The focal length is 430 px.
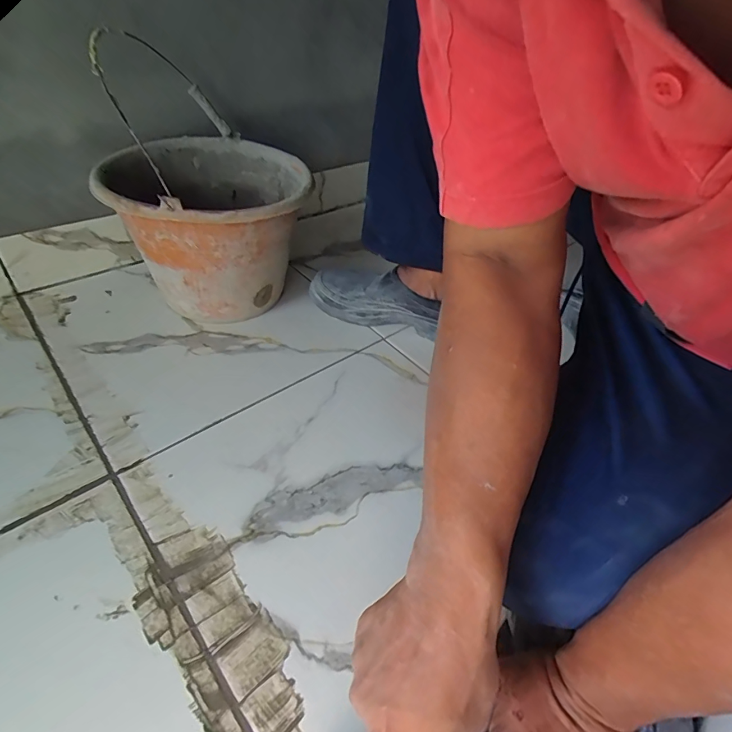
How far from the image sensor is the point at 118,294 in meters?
0.71

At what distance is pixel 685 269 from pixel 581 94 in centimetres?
12.4

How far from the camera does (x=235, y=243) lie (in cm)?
55.2

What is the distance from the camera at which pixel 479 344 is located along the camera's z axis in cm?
28.4

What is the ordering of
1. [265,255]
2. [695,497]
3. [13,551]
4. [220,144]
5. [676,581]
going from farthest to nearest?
[220,144], [265,255], [13,551], [695,497], [676,581]

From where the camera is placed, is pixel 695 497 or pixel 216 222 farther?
pixel 216 222

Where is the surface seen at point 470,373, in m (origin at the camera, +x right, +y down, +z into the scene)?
(0.068, 0.005, 0.283)

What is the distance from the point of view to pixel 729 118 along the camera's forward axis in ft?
0.50

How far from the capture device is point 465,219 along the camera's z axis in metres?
0.28

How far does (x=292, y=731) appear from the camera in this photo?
0.33 m

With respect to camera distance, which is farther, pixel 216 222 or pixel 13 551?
pixel 216 222

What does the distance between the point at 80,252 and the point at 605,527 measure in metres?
0.81

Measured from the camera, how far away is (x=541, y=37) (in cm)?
18.8

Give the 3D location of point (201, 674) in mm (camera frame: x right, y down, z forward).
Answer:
(-133, 250, 351)

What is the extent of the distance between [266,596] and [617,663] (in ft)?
0.93

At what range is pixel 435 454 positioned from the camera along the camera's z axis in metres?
0.29

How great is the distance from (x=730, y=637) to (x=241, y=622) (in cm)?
34.6

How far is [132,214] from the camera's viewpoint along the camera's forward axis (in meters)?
0.52

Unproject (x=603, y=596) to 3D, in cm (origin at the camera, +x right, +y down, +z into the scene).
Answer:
(16.5, 16.0, 30.1)

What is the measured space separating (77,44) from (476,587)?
594mm

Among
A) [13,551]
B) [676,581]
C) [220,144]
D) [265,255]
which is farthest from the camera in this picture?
[220,144]

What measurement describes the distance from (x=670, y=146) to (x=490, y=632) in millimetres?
262

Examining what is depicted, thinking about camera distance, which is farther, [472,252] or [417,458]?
[417,458]
